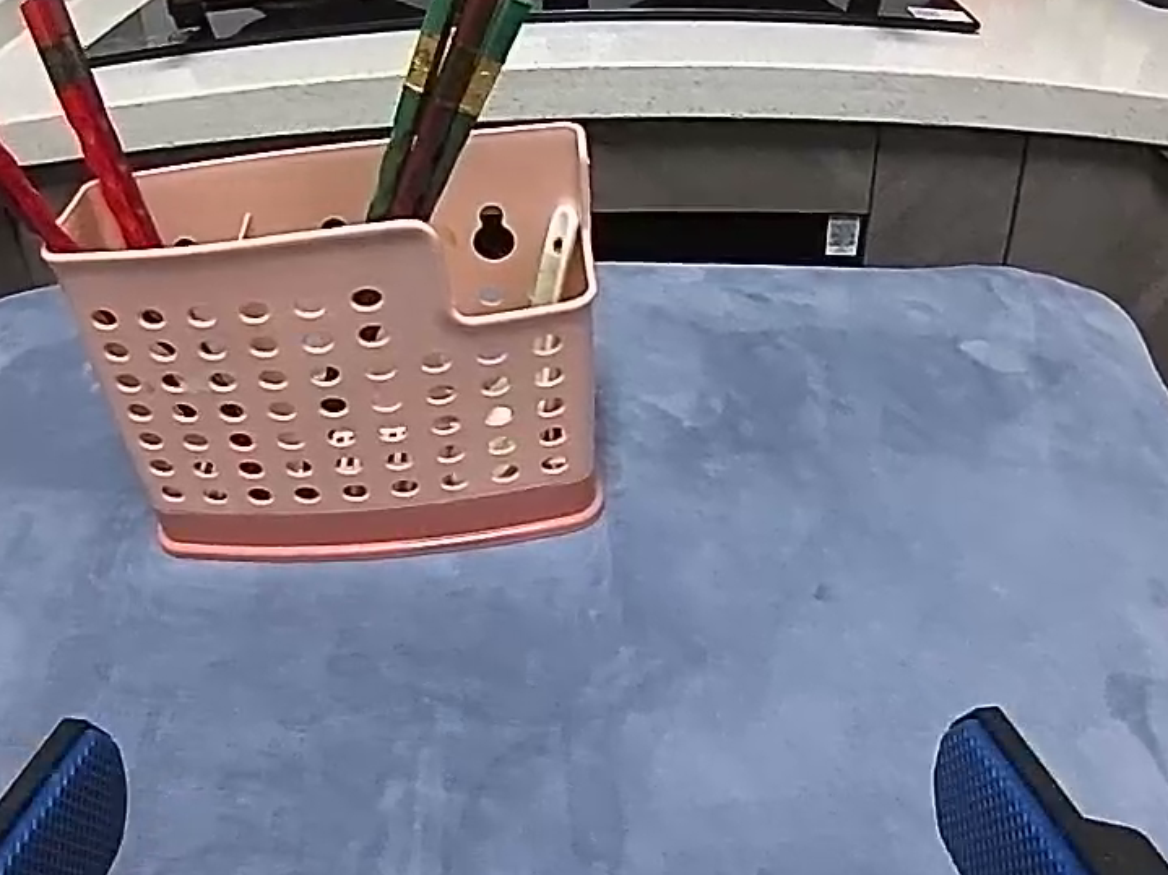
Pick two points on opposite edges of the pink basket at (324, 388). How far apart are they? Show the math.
True span ~ 15.9 cm
Edge pixels: (310, 148), (354, 556)
Span in the image = sqrt((354 - 310)**2 + (556 - 148)**2) = 410 px
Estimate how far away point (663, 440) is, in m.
0.434
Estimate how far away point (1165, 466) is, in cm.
39.9
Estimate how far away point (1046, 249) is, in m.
0.718
